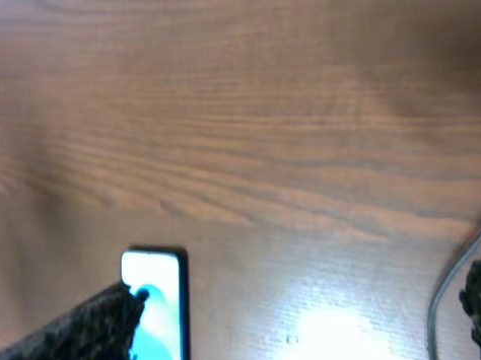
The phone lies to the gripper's left.
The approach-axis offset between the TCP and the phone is 0.170 m.
